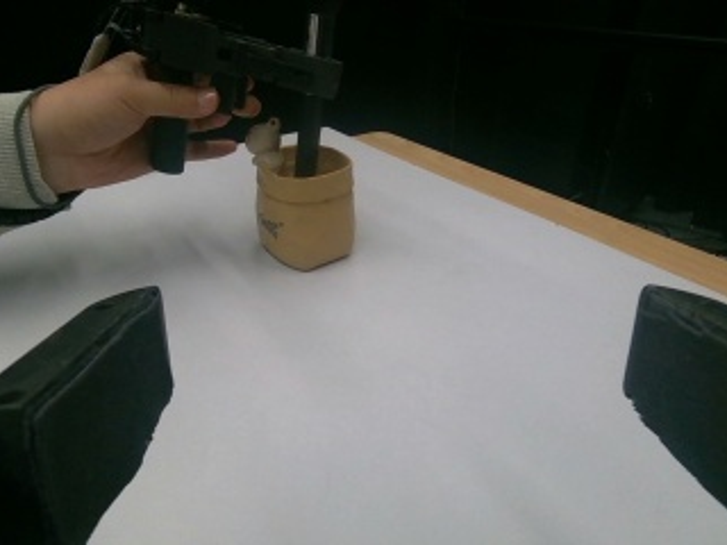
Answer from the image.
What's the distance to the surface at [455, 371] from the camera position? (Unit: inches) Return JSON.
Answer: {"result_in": 11.5}
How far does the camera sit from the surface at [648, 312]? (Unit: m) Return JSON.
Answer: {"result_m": 0.083}
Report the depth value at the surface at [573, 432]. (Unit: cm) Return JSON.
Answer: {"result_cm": 25.4}
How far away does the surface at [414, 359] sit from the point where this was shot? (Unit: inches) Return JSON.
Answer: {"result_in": 11.8}
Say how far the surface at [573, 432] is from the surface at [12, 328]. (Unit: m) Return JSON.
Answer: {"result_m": 0.349}
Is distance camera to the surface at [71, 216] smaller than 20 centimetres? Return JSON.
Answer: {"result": false}
